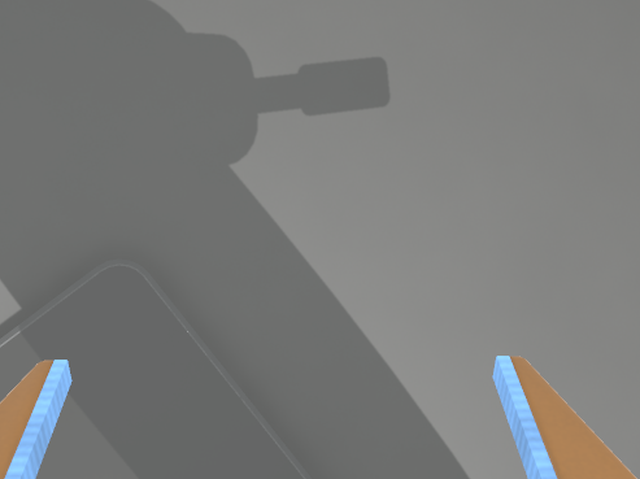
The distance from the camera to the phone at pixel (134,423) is 20.8 centimetres.
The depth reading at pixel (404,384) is 24.0 centimetres.
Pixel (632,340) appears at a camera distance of 26.6 centimetres.
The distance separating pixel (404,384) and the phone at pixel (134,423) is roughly 8.7 centimetres.
